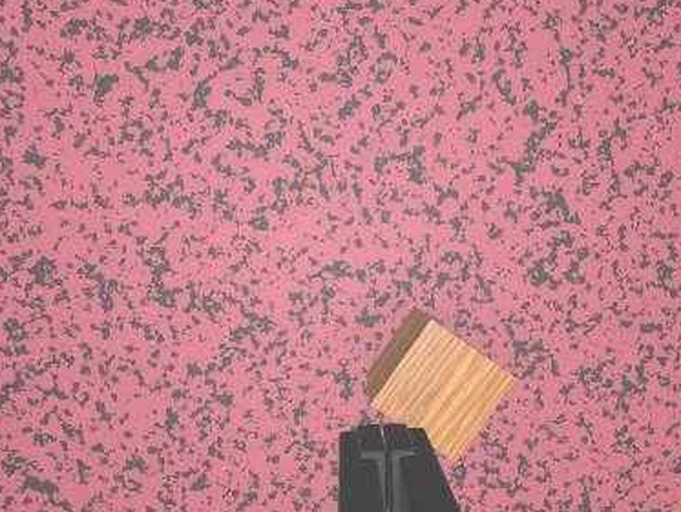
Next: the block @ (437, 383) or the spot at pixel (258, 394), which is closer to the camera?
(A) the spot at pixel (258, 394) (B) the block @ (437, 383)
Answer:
B
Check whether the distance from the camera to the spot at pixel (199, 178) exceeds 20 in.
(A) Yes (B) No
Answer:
B
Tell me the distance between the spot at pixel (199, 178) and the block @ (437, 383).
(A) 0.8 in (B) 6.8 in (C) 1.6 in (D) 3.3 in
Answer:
B
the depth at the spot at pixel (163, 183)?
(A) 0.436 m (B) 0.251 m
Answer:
B
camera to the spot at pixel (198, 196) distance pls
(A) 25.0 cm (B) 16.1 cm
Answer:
A
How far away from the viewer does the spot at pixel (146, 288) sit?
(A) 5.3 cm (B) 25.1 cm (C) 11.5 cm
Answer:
B
